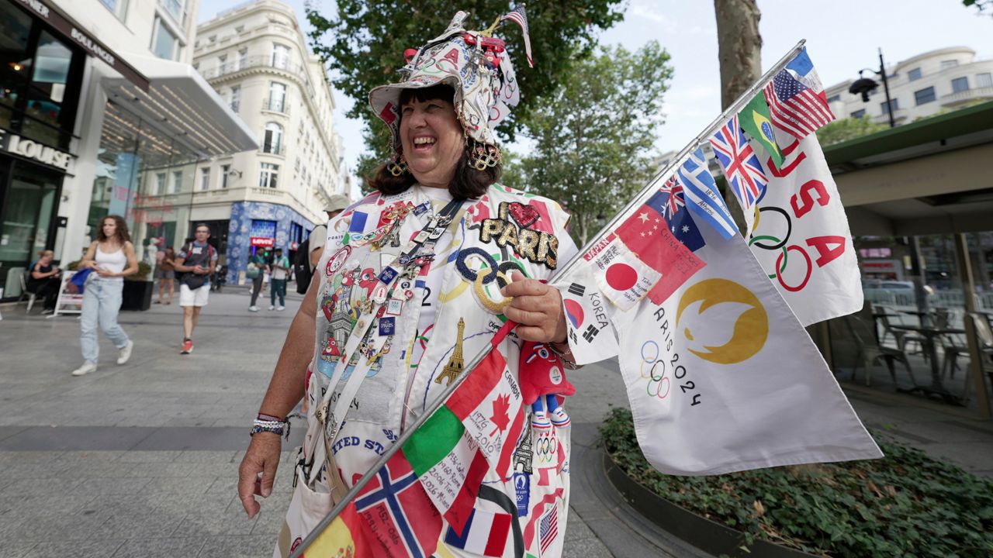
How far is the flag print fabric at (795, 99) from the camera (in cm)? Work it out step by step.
Edge pixels: (784, 66), (812, 133)
Real size ≈ 26.2 cm
Size in pixels = √((812 − 784)² + (133 − 66)²) = 73 px
Focal length ≈ 430 px
Depth = focal length × real size / size in pixels = 430 × 26.2 / 73 = 154.3 cm
